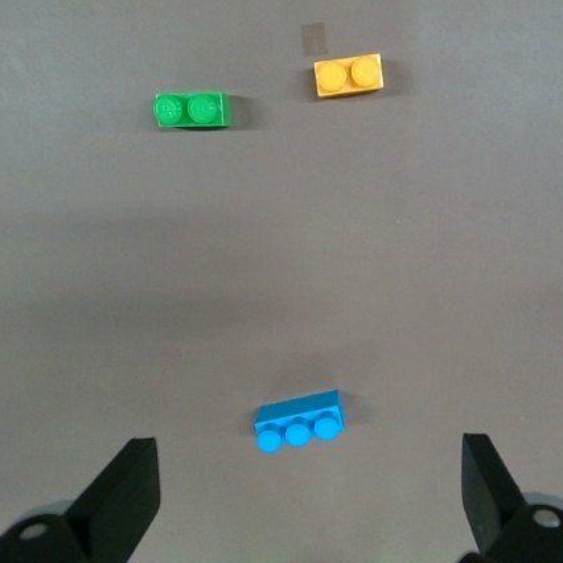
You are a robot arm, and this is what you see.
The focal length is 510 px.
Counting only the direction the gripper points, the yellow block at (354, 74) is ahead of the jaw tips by 32.7 centimeters.
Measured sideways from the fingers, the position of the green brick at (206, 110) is 11.7 centimeters to the left.
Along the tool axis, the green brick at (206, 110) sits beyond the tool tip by 32.0 centimeters.
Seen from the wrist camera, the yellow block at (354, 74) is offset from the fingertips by 1.9 centimeters to the right.
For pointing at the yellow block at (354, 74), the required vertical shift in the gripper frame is up.
